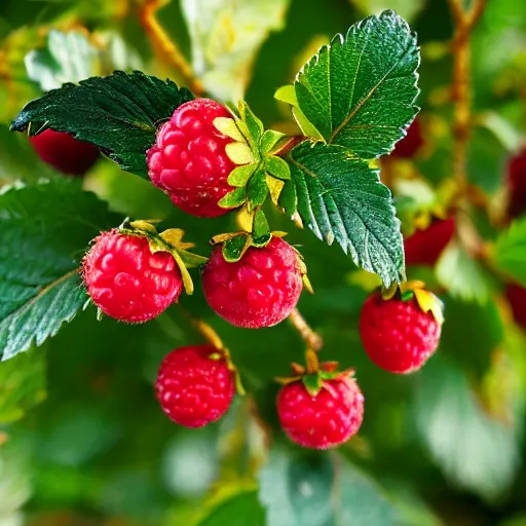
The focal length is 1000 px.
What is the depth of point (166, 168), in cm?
17.1
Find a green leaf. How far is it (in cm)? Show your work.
Location: (108, 114)
Edges: (15, 118), (190, 98)
Size in the image = √((190 - 15)² + (118 - 98)²) = 176 px
Real size ≈ 3.2 cm
Distance = focal length · real size / size in the image = 1000 · 3.2 / 176 = 18.2 cm
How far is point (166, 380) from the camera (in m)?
0.204
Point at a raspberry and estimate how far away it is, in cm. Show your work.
Location: (192, 158)
Edges: (191, 101), (194, 215)
Size in the image = √((194 - 191)² + (215 - 101)²) = 114 px
Real size ≈ 1.9 cm
Distance = focal length · real size / size in the image = 1000 · 1.9 / 114 = 16.7 cm
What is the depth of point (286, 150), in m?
0.177
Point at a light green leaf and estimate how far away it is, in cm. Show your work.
Location: (363, 85)
Edges: (337, 144), (395, 13)
Size in the image = √((395 - 337)² + (144 - 13)²) = 143 px
Real size ≈ 2.5 cm
Distance = focal length · real size / size in the image = 1000 · 2.5 / 143 = 17.5 cm
